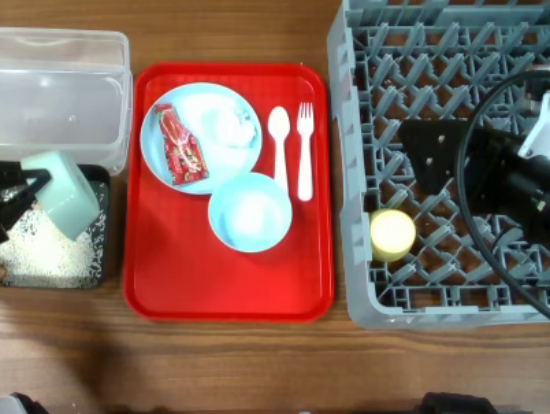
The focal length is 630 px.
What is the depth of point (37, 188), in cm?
72.0
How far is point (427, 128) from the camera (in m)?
0.54
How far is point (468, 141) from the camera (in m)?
0.50
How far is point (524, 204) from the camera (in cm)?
49.7
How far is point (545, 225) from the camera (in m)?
0.49
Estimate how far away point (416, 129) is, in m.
0.55
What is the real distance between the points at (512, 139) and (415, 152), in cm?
7.8
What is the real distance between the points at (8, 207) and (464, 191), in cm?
47.2
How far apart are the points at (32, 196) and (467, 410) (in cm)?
54.4
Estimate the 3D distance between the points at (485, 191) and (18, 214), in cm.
49.3
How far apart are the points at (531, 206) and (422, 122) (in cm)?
11.5
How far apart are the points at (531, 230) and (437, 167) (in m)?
0.09
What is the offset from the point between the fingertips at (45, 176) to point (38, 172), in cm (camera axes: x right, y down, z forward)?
-0.7, -0.5, -0.4
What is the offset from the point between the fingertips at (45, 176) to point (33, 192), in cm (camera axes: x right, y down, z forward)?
-1.0, 2.0, -1.6
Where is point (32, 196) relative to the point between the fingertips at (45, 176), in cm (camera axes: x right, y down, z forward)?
-1.2, 2.4, -1.3
